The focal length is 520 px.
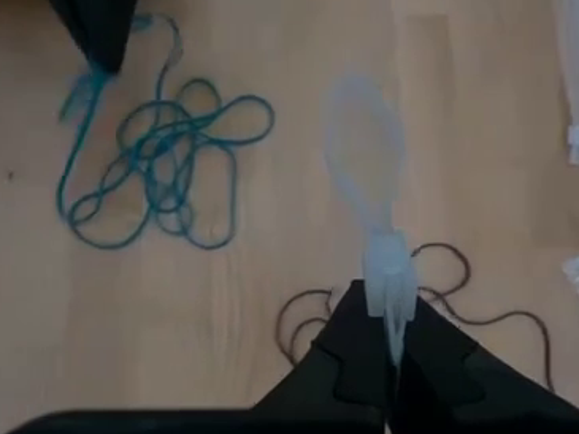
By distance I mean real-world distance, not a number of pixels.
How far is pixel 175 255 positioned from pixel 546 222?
249mm

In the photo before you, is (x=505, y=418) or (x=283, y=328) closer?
(x=505, y=418)

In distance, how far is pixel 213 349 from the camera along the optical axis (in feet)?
1.046

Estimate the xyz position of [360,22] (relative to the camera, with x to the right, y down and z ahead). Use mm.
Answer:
(52, -140, 365)

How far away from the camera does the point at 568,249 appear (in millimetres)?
337

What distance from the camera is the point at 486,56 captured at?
363 millimetres

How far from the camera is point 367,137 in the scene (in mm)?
348

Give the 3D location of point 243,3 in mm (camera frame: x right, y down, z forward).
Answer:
(-32, -150, 364)

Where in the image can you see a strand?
(175, 51)

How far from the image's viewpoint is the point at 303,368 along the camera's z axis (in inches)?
2.71

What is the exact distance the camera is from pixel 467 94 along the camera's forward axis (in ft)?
1.170

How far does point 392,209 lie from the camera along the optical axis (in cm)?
33.9

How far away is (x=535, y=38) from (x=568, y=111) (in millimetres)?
61

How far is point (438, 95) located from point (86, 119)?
0.781ft

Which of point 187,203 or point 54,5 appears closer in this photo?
point 54,5

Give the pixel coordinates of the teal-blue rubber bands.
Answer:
(156, 160)

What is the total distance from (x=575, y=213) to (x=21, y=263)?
36.3 centimetres

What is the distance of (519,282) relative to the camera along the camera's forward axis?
0.332 m

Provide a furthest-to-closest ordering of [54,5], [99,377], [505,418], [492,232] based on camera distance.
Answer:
1. [492,232]
2. [99,377]
3. [54,5]
4. [505,418]
